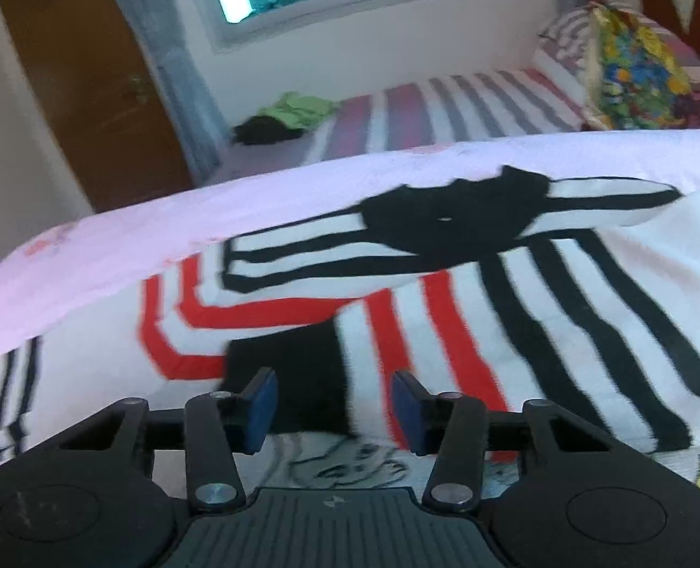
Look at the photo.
farther from lens, the point at (603, 12) or the point at (111, 93):
point at (111, 93)
the point at (265, 70) distance to camera (inches):
69.6
the point at (157, 94) observed depth (inches):
68.9
the point at (47, 319) distance to camera (inches):
16.1
the point at (205, 285) depth (inches):
12.5
viewer distance to the point at (622, 110) (inches):
40.0
